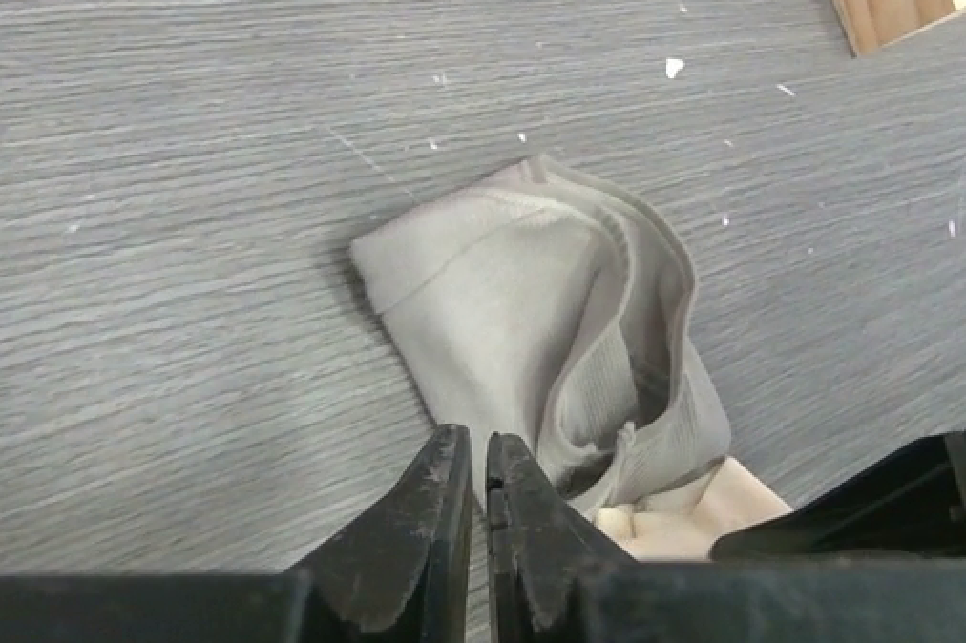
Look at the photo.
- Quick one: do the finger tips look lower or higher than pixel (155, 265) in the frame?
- lower
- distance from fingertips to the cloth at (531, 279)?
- 4.7 inches
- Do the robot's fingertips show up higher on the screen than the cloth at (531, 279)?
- no
